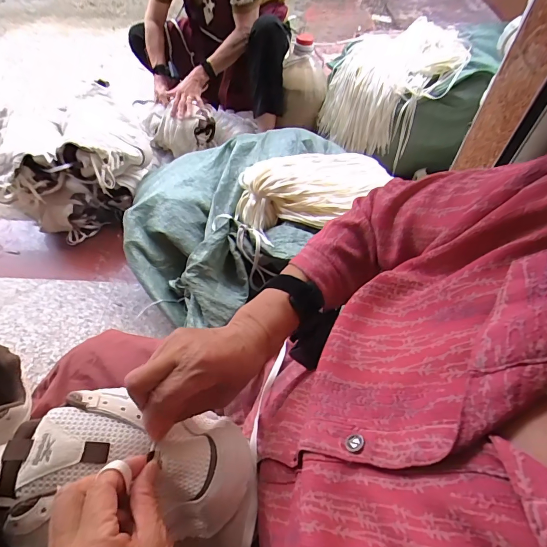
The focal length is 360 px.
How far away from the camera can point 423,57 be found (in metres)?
1.170

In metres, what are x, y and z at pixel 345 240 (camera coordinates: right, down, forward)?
(0.078, -0.036, 0.396)

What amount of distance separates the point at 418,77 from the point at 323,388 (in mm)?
1199

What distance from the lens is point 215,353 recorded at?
11.69 inches

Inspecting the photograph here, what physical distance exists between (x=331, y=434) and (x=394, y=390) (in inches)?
2.08

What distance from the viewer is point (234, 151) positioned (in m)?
0.959

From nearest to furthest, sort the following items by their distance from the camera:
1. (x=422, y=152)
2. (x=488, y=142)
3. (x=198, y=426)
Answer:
(x=198, y=426) → (x=488, y=142) → (x=422, y=152)

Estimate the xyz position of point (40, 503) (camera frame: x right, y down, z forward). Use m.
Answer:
(-0.171, 0.169, 0.266)

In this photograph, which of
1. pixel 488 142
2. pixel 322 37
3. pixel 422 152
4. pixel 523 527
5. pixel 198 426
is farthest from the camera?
pixel 322 37

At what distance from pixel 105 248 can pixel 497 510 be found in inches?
44.83

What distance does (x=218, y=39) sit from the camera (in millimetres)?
1447

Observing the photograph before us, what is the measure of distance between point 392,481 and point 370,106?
47.75 inches

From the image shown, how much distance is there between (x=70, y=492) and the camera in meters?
0.251

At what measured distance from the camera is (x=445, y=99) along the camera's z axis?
1.117m

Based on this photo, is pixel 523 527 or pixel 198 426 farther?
pixel 198 426

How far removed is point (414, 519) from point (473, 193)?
0.240m

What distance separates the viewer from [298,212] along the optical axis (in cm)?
81.3

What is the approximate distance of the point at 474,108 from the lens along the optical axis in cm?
113.0

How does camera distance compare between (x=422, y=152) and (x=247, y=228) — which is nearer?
(x=247, y=228)

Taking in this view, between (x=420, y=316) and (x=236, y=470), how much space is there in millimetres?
197

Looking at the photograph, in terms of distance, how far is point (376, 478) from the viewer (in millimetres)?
219

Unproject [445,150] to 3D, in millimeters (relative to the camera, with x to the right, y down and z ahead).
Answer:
(593, -423, 1250)

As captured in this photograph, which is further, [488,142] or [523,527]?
[488,142]
